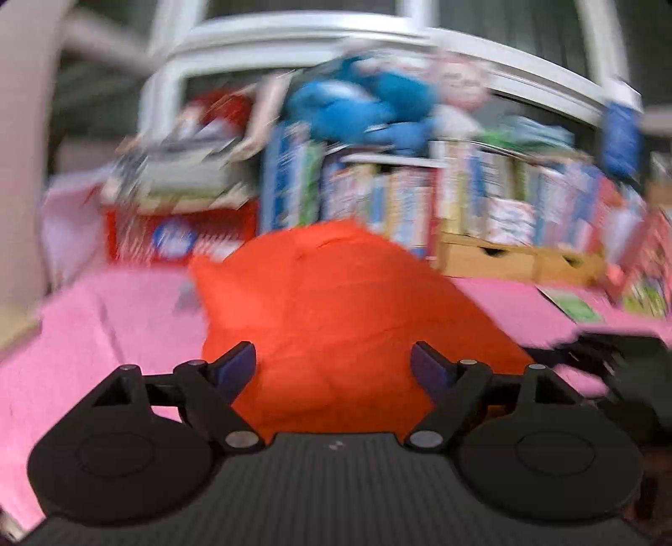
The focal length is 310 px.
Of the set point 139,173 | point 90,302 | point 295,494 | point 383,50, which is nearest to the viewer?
point 295,494

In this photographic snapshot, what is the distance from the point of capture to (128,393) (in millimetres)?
72

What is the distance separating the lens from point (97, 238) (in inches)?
20.92

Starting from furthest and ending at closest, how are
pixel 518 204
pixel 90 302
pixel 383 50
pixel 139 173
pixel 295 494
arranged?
pixel 383 50, pixel 518 204, pixel 139 173, pixel 90 302, pixel 295 494

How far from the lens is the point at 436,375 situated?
108 millimetres

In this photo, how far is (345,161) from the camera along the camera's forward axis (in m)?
0.585

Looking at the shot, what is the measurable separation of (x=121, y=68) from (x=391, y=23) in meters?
0.680

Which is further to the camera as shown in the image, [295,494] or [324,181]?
[324,181]

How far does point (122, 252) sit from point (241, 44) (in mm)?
613

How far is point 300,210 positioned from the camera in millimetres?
588

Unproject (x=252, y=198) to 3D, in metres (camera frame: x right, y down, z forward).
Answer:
(-0.153, -0.135, 0.552)

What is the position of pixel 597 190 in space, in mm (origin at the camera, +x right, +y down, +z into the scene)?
(674, -208, 578)

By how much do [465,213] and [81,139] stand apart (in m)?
0.859

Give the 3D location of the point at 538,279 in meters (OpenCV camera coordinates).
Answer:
(0.460, 0.018, 0.606)

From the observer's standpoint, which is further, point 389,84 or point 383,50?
point 383,50

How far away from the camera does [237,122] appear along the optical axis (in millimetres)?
541

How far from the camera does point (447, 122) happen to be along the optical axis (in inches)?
24.20

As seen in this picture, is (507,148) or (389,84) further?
(507,148)

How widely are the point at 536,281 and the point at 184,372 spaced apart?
72.4 centimetres

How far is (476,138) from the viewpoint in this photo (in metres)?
0.641

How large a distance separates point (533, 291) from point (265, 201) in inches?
22.57

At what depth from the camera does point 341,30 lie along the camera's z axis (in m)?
0.617

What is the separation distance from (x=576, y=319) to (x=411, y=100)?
1.704ft
